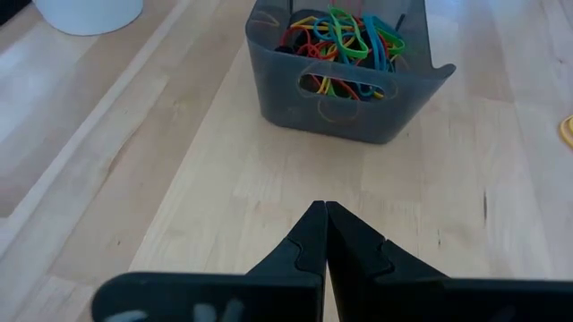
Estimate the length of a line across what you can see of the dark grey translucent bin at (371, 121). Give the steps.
Real size ≈ 13.0 cm
Edge pixels: (253, 72), (453, 72)
Size in the image = 453 - 253 = 200 px
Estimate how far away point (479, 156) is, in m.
0.25
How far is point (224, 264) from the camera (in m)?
0.19
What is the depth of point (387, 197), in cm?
22.2
